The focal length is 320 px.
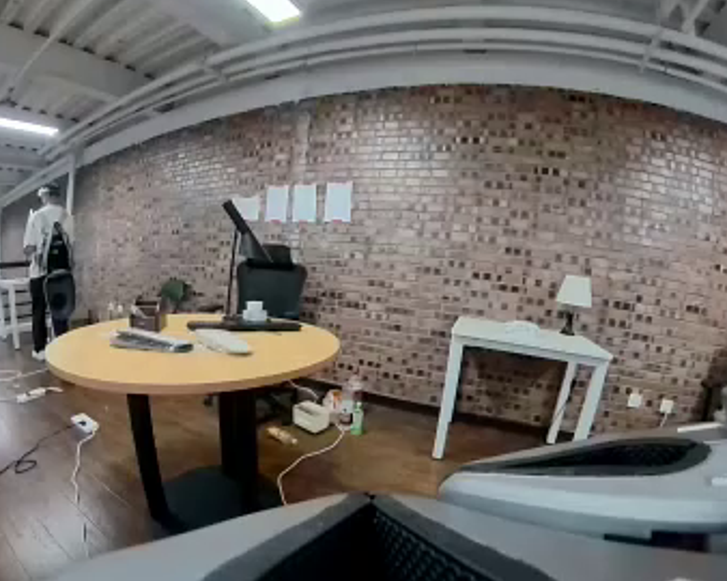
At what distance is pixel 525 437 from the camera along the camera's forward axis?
1982mm

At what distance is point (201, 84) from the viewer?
8.537 ft

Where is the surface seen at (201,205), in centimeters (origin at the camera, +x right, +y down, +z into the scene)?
(-156.7, -85.9, 297.4)

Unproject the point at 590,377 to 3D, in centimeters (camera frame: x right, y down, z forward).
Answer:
(152.3, 54.2, 185.0)

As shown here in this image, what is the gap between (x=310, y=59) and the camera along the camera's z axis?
223.1 centimetres

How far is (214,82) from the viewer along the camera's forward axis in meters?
2.551

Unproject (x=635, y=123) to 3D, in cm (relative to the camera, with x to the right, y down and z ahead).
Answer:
(180.5, -118.9, 172.8)

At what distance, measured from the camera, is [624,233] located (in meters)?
1.787

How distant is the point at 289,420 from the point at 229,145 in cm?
250.7

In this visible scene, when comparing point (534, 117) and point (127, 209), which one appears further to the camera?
point (127, 209)

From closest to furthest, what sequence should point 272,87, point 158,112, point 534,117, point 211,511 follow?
point 211,511
point 534,117
point 272,87
point 158,112

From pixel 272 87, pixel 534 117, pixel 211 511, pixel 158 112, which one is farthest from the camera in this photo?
pixel 158 112

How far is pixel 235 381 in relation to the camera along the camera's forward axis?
0.679 meters

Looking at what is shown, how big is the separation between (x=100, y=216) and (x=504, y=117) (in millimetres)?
4759

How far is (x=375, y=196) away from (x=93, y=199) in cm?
411.5

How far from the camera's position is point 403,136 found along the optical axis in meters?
2.287

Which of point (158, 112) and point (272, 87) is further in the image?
point (158, 112)

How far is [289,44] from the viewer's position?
216.0 cm

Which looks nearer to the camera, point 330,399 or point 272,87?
point 330,399

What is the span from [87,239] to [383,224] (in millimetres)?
4327

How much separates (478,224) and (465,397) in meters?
1.206

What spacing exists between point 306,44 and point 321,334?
2187mm

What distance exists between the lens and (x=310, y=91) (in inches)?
99.78
